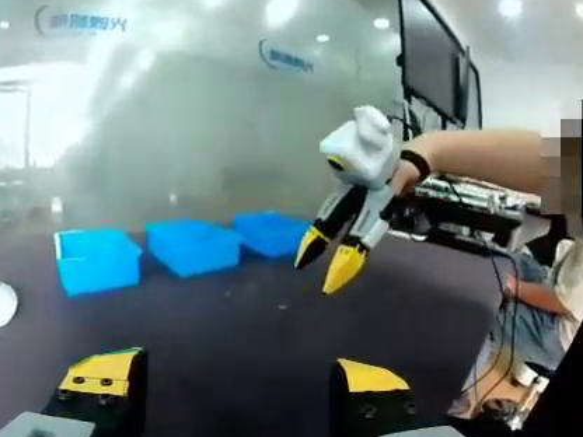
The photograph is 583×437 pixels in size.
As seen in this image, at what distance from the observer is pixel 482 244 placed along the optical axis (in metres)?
0.676

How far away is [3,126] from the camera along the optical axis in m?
0.384

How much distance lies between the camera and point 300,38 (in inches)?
35.90

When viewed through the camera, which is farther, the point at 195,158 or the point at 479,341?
the point at 195,158

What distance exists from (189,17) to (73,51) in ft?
1.062

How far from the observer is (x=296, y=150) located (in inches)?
38.71

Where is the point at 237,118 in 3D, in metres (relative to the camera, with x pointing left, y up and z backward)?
(0.147, 0.287, -0.804)

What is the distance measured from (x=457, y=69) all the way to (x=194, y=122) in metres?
1.115

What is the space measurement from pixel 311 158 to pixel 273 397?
0.918 metres

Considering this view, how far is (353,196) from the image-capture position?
14.19 inches

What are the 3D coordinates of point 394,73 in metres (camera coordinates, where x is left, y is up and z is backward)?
(-0.573, 0.763, -1.384)

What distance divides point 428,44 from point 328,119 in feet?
1.578

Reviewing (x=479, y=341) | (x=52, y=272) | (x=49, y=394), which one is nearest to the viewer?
(x=49, y=394)

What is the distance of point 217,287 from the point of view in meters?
0.388

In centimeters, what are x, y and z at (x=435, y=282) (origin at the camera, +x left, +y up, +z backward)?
(-25.2, -10.5, -46.4)

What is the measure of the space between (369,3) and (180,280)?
1.520 m

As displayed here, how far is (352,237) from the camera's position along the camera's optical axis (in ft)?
1.045

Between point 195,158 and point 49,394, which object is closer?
point 49,394

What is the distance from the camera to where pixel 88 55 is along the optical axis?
486 millimetres

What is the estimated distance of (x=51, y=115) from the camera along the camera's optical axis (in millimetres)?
461

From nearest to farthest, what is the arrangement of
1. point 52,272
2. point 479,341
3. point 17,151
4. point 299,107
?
1. point 479,341
2. point 52,272
3. point 17,151
4. point 299,107

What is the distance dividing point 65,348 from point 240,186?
27.36 inches
